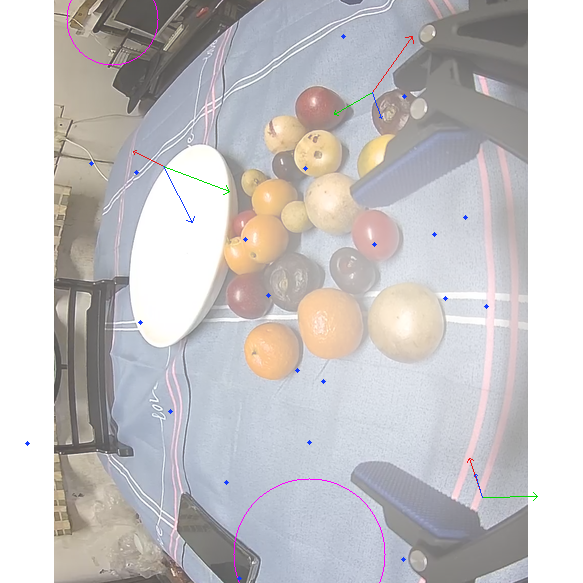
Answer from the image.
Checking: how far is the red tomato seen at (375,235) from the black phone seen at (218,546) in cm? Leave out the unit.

36.0

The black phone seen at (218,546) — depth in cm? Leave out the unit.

26.4

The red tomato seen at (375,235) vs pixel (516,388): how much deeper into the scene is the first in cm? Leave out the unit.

6.0

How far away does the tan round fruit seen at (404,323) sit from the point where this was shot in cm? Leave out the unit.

15.9

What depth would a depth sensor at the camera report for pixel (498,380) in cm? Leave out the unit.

13.2

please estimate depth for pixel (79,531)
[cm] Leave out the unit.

83.7

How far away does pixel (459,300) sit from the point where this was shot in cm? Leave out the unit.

16.0

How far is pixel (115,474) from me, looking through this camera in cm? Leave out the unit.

50.4

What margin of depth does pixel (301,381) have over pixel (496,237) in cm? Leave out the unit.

9.1

